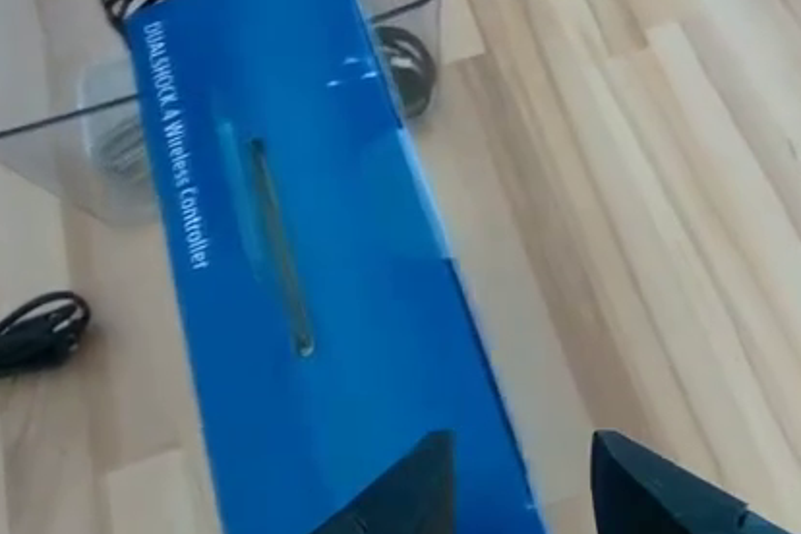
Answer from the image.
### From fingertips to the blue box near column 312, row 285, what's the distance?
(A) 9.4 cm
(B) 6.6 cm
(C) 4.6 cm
(B)

